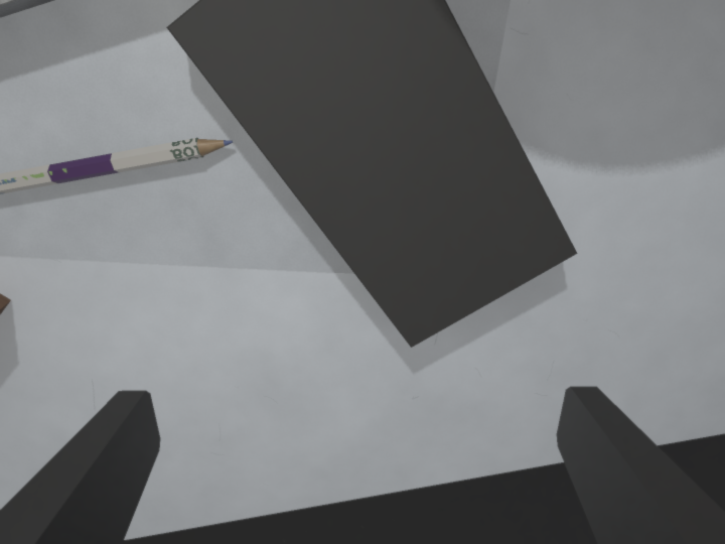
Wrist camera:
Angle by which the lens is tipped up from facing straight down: 26°
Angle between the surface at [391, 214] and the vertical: 90°
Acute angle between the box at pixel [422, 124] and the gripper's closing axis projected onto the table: 56°
